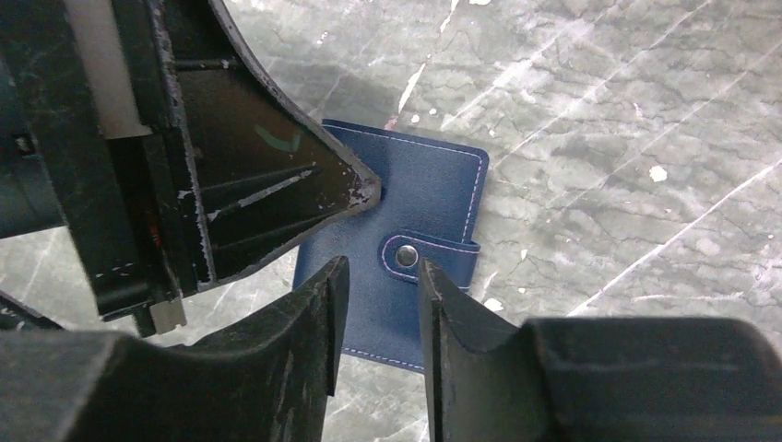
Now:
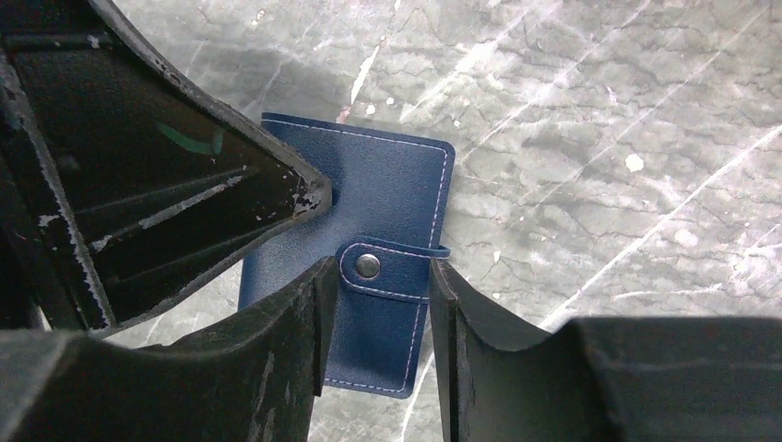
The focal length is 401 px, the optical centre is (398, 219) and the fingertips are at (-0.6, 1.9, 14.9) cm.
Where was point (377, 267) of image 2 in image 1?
[415, 257]
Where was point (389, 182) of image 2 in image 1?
[429, 183]
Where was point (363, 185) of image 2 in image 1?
[406, 184]
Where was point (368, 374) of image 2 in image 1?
[402, 351]
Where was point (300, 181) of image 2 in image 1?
[356, 178]
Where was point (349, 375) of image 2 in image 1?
[386, 351]
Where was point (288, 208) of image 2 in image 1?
[344, 200]
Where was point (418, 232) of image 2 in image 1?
[452, 228]
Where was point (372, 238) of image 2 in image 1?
[411, 231]
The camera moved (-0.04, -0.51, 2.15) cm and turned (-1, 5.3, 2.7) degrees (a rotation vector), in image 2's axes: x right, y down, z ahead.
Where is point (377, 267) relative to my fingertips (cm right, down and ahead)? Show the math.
Match in image 1: (415, 257)
Lens distortion: small
Without the rotation = (415, 257) rotated by (1, -5.3, -2.7) degrees = (380, 250)
Disparity in y = 250 - 267 = -17 px
Pixels from centre = 250 - 219 = 31 px
Depth = (focal length · move down - pixels from centre · move ahead) / disparity = (401 · (-0.51) - 31 · 2.15) / (-17) = (-204.51 - 66.65) / (-17) = -271.16 / (-17) = 16.0 cm
Right of the camera = (x - centre x) · depth / focal length = (377 - 398) · 16.0 / 401 = -0.8 cm
Down from the camera = (y - centre y) · depth / focal length = (267 - 219) · 16.0 / 401 = 1.9 cm
From the fingertips = (right, down, depth) - fingertips = (-0.8, 1.9, 16.0) - (-0.6, 1.9, 14.9) = (-0.2, 0.0, 1.1) cm
Would the fingertips close on that exact spot? maybe
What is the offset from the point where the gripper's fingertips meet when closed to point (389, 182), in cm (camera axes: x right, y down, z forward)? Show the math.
Match in image 1: (429, 183)
Lens distortion: small
Without the rotation = (429, 183) rotated by (1, -5.3, -2.7) degrees = (390, 175)
Disparity in y = 175 - 182 = -7 px, too small to triangulate
Depth by eye ≈ 15.3 cm
Right of the camera = (x - centre x) · depth / focal length = (389 - 398) · 15.3 / 401 = -0.3 cm
Down from the camera = (y - centre y) · depth / focal length = (182 - 219) · 15.3 / 401 = -1.4 cm
From the fingertips = (right, down, depth) - fingertips = (-0.3, -1.4, 15.3) - (-0.6, 1.9, 14.9) = (0.3, -3.3, 0.4) cm
Would the fingertips close on that exact spot? no
